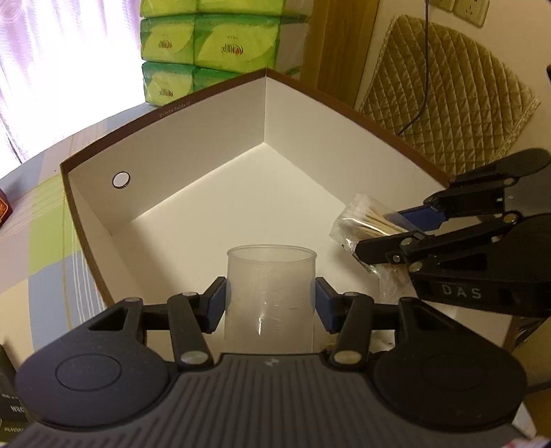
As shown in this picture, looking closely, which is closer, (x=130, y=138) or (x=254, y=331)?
(x=254, y=331)

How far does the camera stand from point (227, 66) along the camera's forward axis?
299mm

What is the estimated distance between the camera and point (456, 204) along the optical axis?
14.3cm

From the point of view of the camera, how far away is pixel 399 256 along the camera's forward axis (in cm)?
14.6

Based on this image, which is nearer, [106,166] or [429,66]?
[106,166]

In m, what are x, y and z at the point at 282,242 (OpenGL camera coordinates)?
(0.007, -0.019, -0.272)

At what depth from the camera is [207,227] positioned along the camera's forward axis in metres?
0.274

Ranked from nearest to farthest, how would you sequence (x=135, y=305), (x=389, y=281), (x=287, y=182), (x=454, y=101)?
(x=135, y=305) < (x=389, y=281) < (x=287, y=182) < (x=454, y=101)

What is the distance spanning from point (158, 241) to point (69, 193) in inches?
4.67

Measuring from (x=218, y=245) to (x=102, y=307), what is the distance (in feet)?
0.468

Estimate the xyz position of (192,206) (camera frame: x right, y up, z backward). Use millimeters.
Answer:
(-94, 20, -288)

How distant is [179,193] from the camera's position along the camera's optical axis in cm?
29.6

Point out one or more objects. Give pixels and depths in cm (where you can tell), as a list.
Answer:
- checked cloth [38,247]
- swab bag [364,223]: 17.3 cm
- quilted cushion [449,96]: 45.8 cm
- clear plastic cup [270,296]

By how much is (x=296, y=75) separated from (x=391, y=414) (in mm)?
394

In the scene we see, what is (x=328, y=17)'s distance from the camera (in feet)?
1.579

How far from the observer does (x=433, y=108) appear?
0.510 metres

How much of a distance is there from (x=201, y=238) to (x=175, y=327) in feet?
0.650

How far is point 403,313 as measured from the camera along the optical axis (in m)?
0.081
